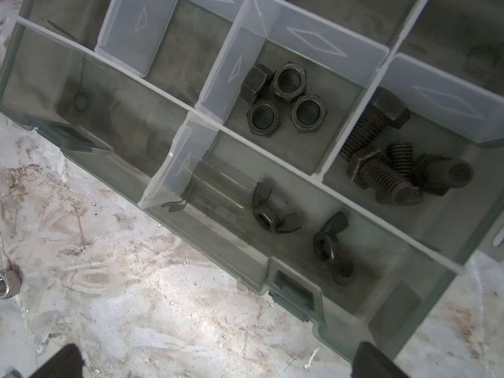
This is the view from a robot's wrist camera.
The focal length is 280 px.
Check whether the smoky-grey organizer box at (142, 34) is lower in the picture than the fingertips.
no

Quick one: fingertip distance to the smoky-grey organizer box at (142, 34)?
19.0 cm

